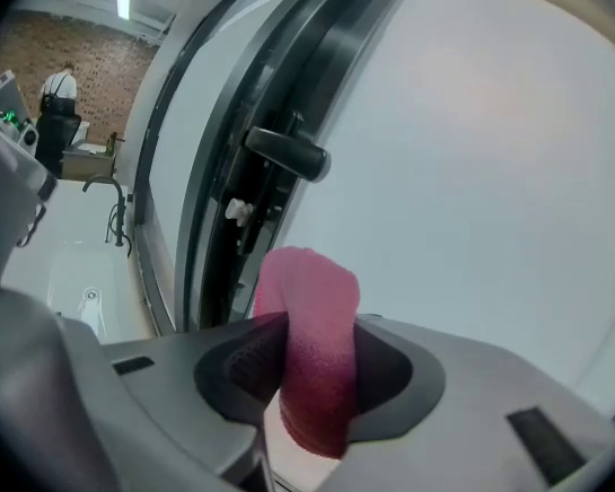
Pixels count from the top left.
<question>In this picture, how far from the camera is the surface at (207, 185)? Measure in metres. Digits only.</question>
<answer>0.222</answer>
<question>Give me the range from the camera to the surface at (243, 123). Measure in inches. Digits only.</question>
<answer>7.0</answer>
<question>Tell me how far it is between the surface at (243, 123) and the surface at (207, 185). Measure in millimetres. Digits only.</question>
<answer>103</answer>
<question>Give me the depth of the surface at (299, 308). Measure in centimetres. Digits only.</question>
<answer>10.3</answer>
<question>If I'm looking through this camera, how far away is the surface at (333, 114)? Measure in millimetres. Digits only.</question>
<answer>158</answer>
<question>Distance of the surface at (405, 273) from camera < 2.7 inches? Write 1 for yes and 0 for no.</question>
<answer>0</answer>
